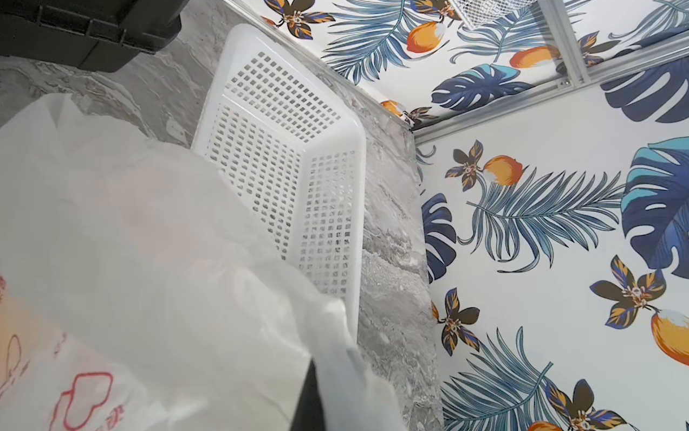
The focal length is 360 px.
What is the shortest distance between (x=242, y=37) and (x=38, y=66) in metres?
0.20

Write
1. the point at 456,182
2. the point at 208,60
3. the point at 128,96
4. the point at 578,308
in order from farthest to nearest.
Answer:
the point at 456,182, the point at 578,308, the point at 208,60, the point at 128,96

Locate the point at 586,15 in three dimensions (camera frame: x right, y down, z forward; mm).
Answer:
(436, -337, 623)

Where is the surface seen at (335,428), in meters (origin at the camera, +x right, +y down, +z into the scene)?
(-0.002, 0.037, 0.073)

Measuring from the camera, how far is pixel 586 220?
2.482 ft

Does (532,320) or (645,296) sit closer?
(645,296)

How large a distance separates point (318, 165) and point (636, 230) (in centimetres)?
61.1

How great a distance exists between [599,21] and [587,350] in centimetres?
57.6

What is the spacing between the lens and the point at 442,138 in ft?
3.29

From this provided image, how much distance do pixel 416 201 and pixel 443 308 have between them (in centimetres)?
25.1

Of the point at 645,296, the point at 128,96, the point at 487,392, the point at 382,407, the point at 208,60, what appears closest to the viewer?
the point at 382,407

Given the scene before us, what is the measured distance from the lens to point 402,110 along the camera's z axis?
95.3 centimetres

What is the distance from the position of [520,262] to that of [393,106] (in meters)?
0.46

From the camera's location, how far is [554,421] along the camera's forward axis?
75.4cm

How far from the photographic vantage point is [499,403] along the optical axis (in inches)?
32.33

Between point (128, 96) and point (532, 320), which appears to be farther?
point (532, 320)

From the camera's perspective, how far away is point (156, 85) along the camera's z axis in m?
0.42

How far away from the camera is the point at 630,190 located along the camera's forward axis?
71.4 centimetres

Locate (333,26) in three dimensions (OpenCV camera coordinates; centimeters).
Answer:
(-1.9, -32.7, 63.5)

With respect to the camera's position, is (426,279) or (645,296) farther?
(426,279)

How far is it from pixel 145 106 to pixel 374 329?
0.51 m

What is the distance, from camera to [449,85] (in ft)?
2.75

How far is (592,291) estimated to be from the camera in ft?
2.42
